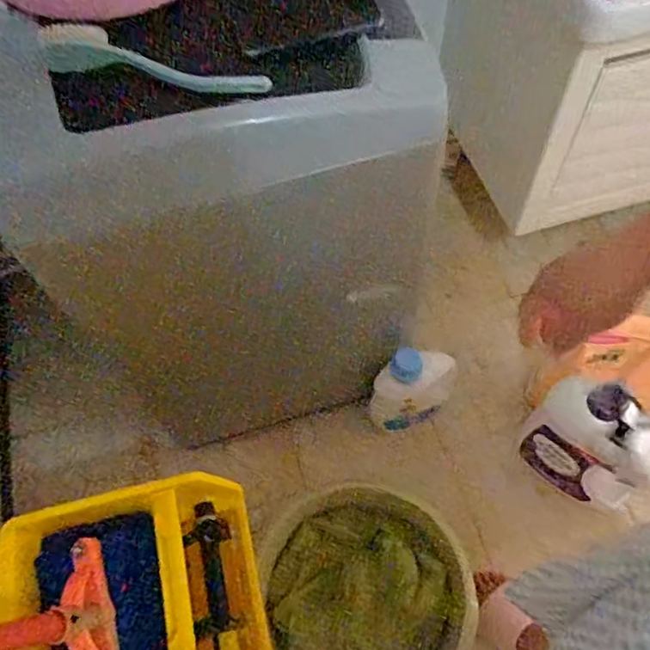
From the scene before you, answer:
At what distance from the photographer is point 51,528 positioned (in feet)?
2.45

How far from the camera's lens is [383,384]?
1.28 metres

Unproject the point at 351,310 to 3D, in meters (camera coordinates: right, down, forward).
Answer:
(0.056, -0.030, 1.299)

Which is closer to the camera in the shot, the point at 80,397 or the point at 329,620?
the point at 329,620

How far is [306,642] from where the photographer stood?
1.03 m

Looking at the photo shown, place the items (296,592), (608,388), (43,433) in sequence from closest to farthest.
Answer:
(608,388) < (296,592) < (43,433)

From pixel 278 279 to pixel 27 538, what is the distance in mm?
675

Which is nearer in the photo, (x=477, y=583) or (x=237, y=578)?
(x=237, y=578)

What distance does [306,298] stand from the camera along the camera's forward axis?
126.9 centimetres

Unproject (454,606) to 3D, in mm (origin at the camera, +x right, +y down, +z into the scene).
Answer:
(229, 498, 1078)

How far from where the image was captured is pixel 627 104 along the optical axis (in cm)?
107.6

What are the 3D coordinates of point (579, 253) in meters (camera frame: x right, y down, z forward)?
(0.588, -0.166, 1.411)

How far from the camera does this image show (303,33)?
702mm

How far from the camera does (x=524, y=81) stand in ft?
3.44

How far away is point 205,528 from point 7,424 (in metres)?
0.60

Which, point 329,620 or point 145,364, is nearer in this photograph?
point 329,620

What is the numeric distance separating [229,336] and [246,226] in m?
0.24

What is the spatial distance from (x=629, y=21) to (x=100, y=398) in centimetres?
112.5

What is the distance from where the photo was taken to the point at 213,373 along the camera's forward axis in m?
1.28

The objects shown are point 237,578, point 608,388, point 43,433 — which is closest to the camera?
point 237,578

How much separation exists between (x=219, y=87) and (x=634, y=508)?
106.9 centimetres

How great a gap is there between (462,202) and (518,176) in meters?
0.13

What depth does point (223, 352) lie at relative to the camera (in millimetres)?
1277
